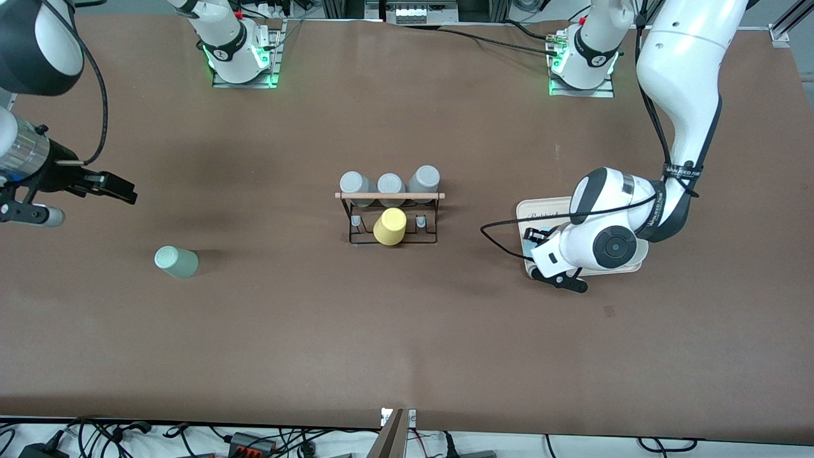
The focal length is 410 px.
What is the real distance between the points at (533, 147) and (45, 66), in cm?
106.4
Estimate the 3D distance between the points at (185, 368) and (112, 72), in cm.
94.5
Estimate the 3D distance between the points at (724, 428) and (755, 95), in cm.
97.4
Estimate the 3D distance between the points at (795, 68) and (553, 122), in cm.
81.9
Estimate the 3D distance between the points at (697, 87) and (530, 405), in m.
0.737
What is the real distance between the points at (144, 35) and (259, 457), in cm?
129.7
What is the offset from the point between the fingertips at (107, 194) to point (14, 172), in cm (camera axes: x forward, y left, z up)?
-20.2, -2.4, 1.3
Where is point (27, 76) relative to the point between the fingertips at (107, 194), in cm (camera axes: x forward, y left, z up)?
-27.2, -10.5, 11.2
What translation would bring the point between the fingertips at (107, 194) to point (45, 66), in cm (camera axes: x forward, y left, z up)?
-26.7, -12.1, 12.6
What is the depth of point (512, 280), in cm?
107.4
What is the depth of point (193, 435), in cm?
96.5
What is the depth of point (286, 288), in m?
1.067
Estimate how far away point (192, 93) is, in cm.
126.6
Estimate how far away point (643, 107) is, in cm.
124.2
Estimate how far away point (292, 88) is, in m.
1.264
